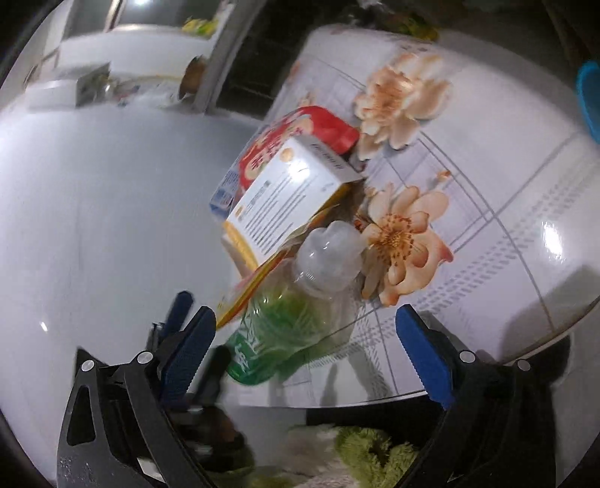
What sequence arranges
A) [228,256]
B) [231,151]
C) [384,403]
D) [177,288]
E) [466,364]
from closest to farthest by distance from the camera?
1. [466,364]
2. [384,403]
3. [177,288]
4. [228,256]
5. [231,151]

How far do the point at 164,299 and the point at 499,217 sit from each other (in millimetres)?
627

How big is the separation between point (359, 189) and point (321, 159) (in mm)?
43

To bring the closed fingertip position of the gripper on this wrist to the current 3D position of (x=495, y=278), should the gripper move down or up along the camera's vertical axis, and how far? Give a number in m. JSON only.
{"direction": "up", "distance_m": 0.020}

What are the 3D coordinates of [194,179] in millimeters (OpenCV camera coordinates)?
(-411, -246, 746)

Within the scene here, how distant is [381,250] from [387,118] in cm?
12.0

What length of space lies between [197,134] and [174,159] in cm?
22.8

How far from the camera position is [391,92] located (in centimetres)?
17.3

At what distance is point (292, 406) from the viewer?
23.0 cm

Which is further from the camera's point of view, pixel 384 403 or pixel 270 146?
pixel 270 146

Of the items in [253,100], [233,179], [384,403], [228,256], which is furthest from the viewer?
[253,100]

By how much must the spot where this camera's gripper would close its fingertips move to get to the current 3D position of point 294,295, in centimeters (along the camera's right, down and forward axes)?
(-1.0, 0.2, 4.7)

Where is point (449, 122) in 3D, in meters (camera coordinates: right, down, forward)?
(0.100, -0.087, 0.120)

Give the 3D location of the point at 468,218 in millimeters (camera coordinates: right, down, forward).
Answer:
(91, -16, 107)

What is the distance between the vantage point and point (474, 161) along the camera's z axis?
0.10 meters

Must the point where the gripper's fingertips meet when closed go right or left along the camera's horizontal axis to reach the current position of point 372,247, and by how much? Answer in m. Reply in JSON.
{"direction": "right", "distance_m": 0.050}

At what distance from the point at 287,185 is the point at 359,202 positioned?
0.07 meters

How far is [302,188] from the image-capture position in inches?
7.95

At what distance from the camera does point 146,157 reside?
26.57 inches

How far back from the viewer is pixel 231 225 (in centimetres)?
25.3

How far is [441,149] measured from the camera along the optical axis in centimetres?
12.6

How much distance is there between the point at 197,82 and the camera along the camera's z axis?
2.947 feet

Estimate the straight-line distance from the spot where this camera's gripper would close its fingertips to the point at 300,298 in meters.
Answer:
0.05

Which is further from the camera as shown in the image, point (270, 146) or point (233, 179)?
point (233, 179)

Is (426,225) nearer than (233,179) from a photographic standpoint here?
Yes

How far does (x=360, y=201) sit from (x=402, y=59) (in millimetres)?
167

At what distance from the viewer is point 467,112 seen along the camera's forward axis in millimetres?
109
